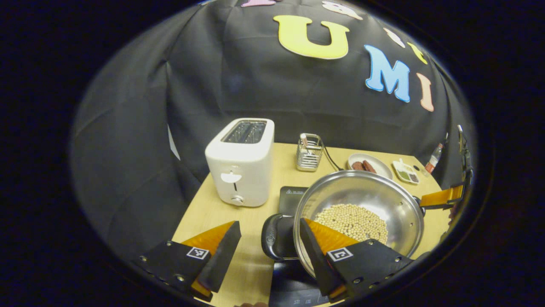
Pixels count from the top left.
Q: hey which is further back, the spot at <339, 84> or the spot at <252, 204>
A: the spot at <339, 84>
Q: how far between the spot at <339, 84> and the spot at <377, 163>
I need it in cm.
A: 44 cm
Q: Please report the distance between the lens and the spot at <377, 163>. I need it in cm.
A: 48 cm
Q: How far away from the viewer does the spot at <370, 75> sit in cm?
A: 41 cm
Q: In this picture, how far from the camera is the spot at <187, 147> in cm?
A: 66 cm
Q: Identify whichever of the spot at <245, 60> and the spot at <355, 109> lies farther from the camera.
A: the spot at <355, 109>
